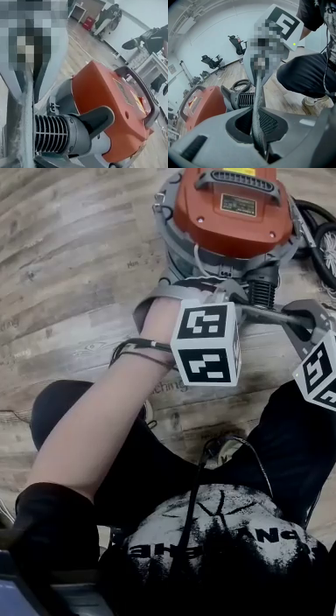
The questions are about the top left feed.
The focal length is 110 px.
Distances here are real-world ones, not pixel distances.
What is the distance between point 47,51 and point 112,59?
3.26m

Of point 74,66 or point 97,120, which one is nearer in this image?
point 97,120

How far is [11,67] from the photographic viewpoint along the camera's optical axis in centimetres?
9.8

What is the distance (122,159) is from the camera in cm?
19.6

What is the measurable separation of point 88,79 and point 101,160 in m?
0.15

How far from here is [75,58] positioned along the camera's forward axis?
152.0cm

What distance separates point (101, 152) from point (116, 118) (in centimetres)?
7.0

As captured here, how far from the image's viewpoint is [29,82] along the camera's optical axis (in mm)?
118

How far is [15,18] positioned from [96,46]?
123.50 inches

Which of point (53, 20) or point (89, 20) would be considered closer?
point (53, 20)

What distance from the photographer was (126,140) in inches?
6.84

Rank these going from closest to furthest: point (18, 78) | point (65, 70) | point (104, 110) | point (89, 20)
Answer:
point (18, 78) < point (104, 110) < point (65, 70) < point (89, 20)

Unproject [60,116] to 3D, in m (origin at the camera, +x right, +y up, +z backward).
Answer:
(-0.033, -0.047, -0.151)

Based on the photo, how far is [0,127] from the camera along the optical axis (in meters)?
0.35

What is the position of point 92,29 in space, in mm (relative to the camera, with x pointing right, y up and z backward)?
(459, 2197, -4547)

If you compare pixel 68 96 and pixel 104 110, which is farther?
pixel 68 96

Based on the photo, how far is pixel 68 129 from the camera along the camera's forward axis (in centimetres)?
13.7

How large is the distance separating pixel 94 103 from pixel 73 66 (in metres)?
1.14

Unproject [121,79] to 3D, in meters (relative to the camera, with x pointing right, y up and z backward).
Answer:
(0.096, 0.012, -0.298)

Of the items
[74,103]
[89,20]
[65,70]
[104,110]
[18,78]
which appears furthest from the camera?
[89,20]

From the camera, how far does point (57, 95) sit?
0.26 m

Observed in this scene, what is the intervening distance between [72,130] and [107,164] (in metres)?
0.13

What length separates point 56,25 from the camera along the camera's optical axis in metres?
0.12
